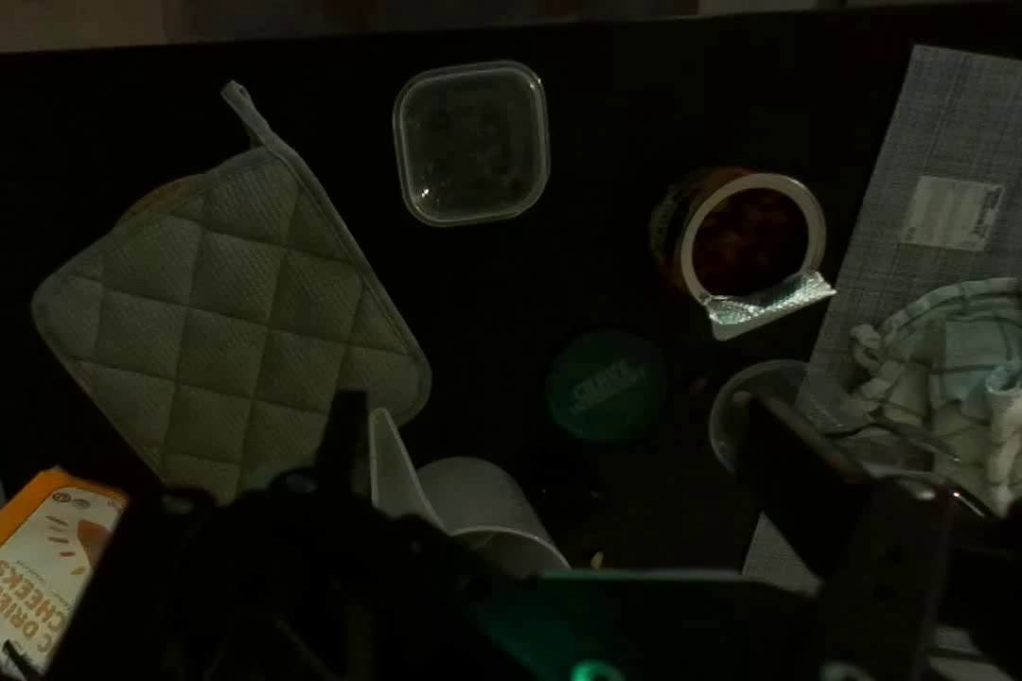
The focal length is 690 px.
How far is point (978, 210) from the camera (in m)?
0.464
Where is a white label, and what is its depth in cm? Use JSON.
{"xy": [957, 204], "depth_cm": 46.3}
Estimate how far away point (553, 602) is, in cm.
8.3
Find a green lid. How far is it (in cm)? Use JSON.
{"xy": [607, 370], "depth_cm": 49.2}
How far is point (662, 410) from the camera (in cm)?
50.4
